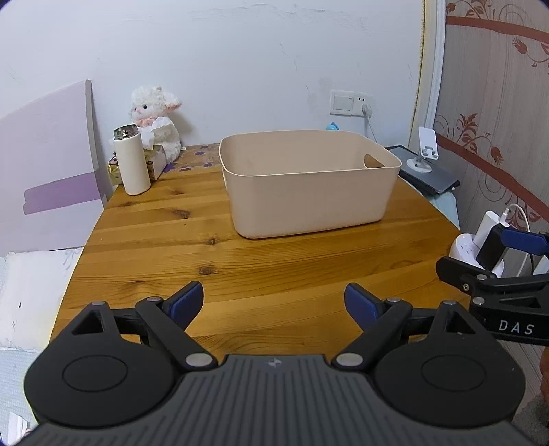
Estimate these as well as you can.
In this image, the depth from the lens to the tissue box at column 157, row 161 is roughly 58.8 cm.
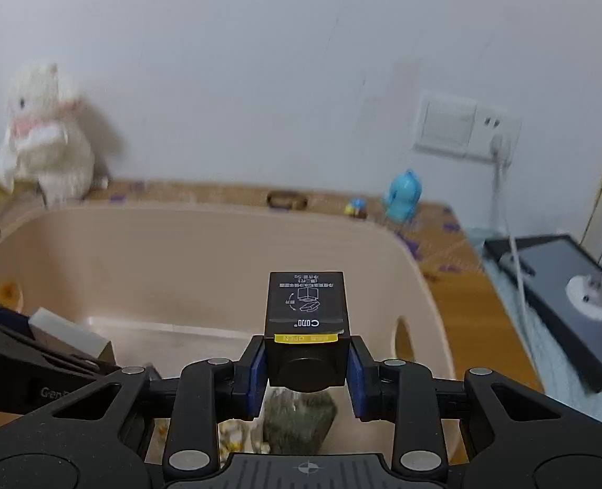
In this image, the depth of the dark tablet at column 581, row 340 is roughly 40.8 cm.
